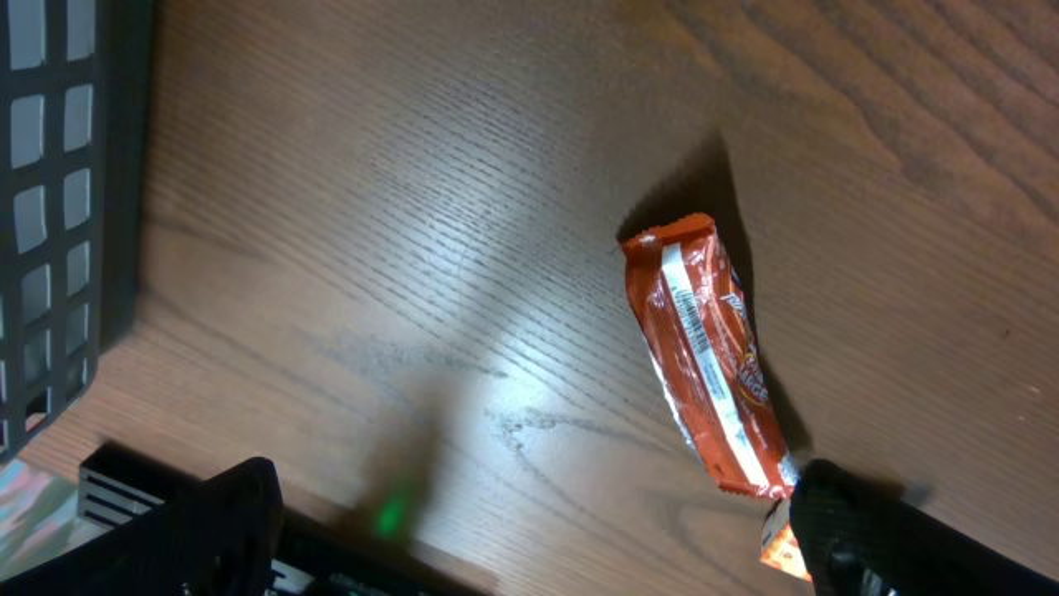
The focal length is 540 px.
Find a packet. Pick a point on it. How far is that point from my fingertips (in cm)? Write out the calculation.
Where the fingertips would meet: at (528, 489), depth ≈ 9.5 cm
Packet: at (682, 282), depth ≈ 23.4 cm
Ahead = object depth − fingertip depth = 23.4 − 9.5 = 13.9 cm
Right of the fingertips ≈ 6.6 cm
Down from the fingertips ≈ -4.1 cm
Distance = √(ahead² + right² + down²) = √(13.9² + 6.6² + (-4.1)²) = 15.9 cm
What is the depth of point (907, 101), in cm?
21.4
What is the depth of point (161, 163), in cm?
27.2
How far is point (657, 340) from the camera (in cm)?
24.7
